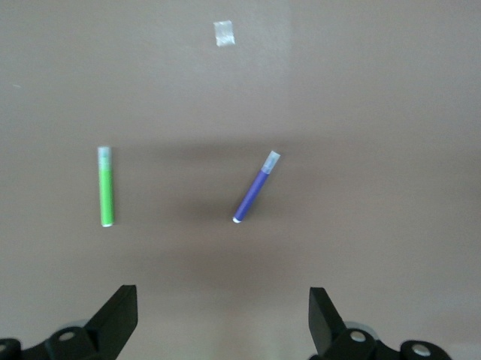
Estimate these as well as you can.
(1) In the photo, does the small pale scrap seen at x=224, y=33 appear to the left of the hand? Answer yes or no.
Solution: Yes.
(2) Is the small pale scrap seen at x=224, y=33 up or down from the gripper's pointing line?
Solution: The gripper should go up.
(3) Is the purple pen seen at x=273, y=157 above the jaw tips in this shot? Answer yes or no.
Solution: Yes.
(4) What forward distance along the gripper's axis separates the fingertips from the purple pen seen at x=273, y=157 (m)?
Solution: Something like 0.299 meters.
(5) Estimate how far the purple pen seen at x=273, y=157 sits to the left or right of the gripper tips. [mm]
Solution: Maybe 57 millimeters right.
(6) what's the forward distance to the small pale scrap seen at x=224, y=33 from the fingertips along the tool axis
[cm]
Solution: 25.8 centimeters forward.
